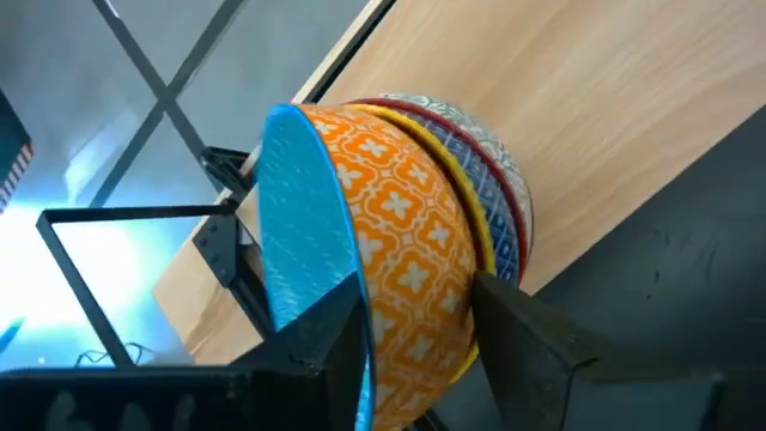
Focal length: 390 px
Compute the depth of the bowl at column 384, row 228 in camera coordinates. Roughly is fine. ~9 centimetres
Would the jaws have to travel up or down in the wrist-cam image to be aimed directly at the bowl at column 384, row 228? up
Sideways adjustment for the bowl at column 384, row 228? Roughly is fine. left: 1 centimetre
